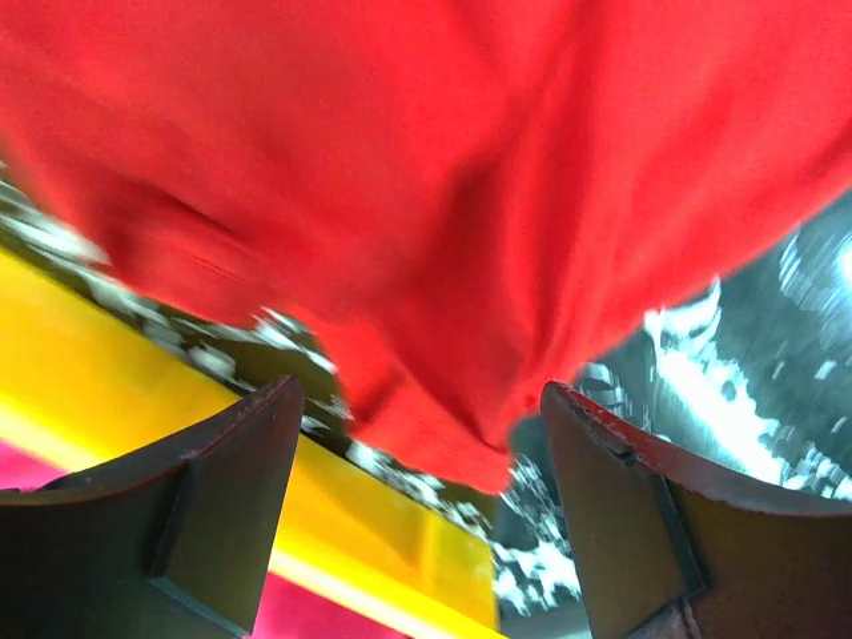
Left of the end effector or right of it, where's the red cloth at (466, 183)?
right
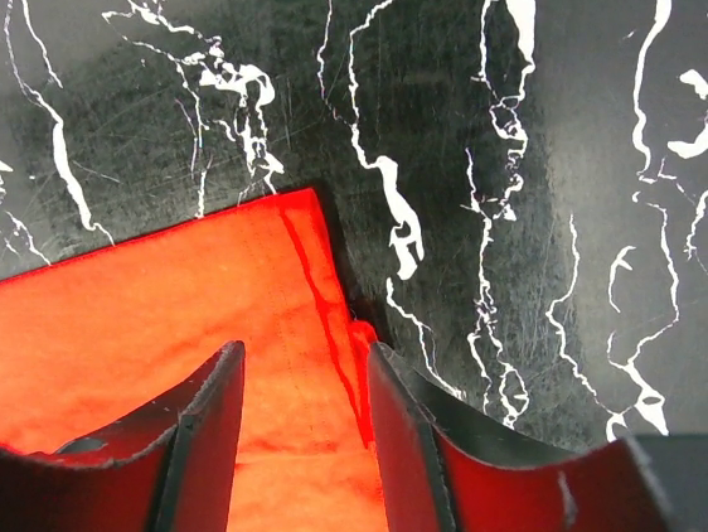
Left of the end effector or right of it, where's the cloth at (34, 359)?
left
